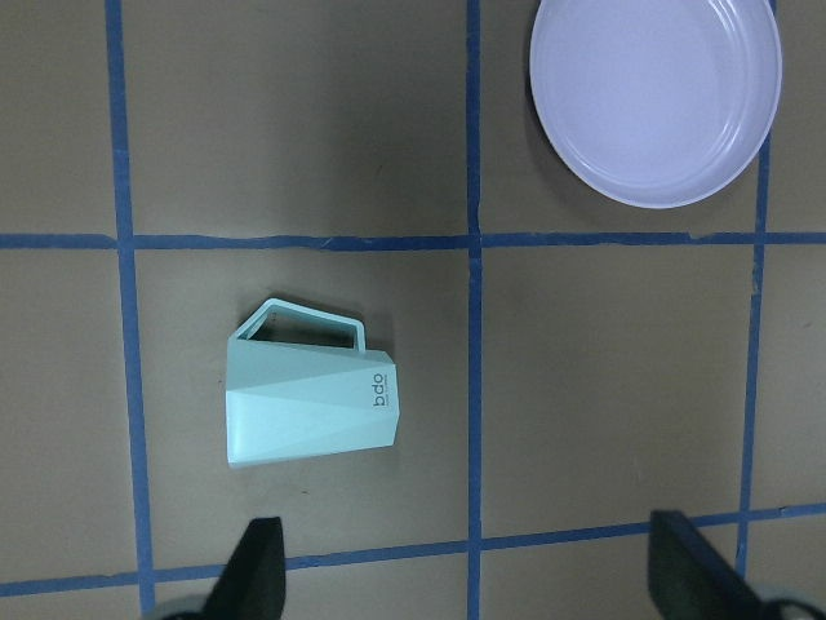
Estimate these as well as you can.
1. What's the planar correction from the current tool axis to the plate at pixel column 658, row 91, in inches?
7 inches right and 7 inches up
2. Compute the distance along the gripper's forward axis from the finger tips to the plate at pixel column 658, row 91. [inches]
About 12 inches
